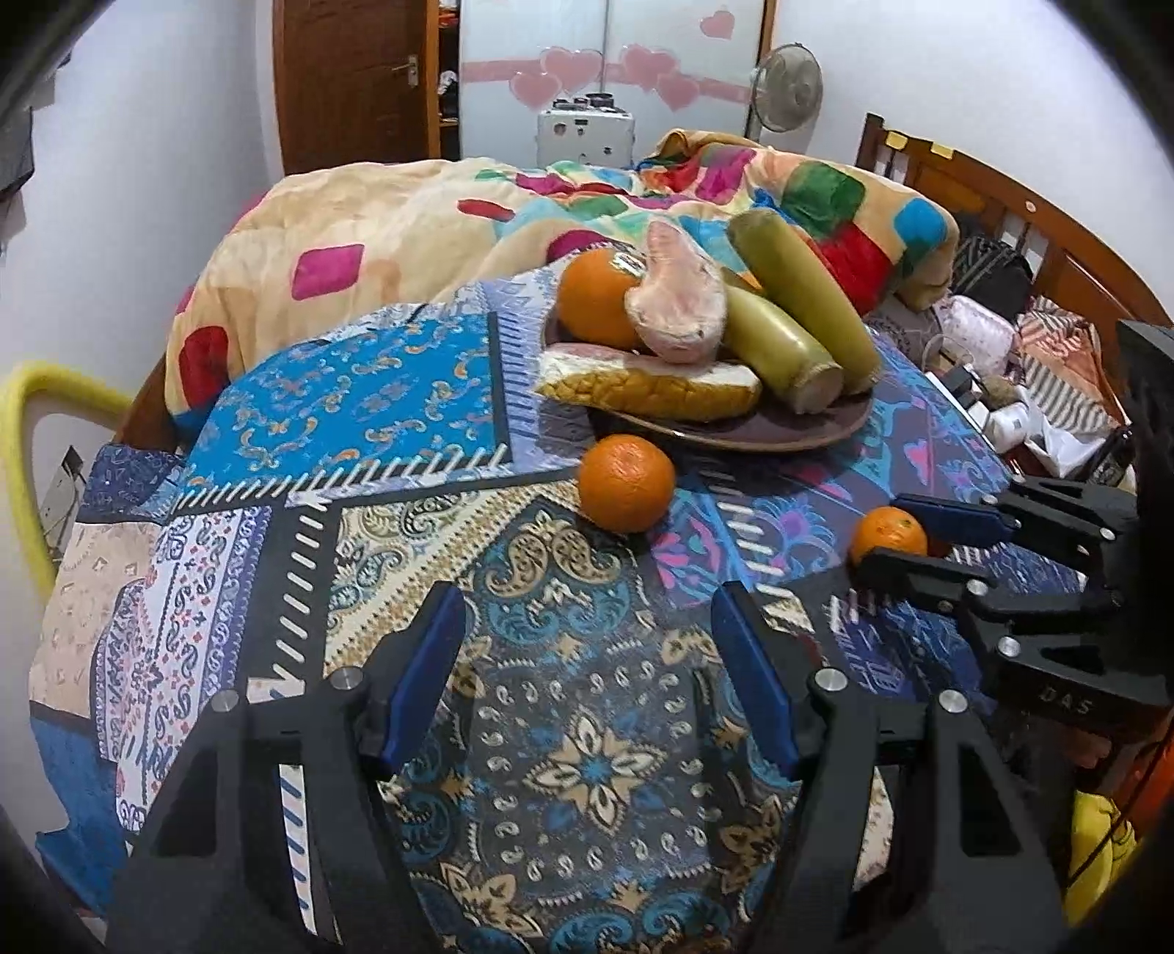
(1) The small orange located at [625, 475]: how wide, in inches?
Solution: Approx. 1.4 in
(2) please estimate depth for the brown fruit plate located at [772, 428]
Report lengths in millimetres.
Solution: Approx. 206 mm
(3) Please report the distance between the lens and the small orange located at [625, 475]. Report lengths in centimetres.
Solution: Approx. 15.8 cm
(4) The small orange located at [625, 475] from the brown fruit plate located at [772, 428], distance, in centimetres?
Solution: Approx. 9.3 cm
